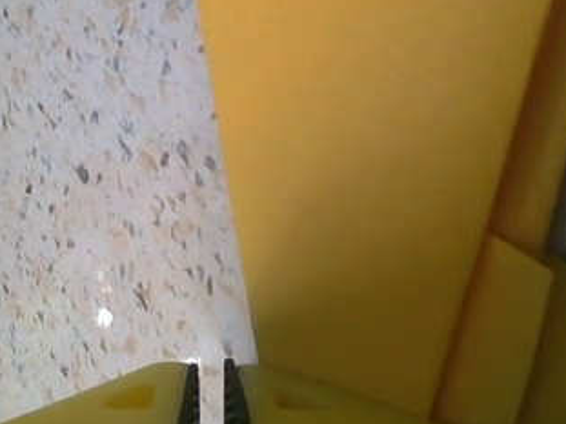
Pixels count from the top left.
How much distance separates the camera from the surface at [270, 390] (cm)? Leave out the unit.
8.1
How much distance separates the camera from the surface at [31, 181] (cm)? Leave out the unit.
13.9
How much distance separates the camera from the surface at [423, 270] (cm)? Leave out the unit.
7.3
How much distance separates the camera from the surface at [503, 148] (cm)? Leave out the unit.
6.4
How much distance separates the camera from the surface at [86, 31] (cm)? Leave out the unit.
11.2
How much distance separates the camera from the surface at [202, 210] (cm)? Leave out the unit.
10.2
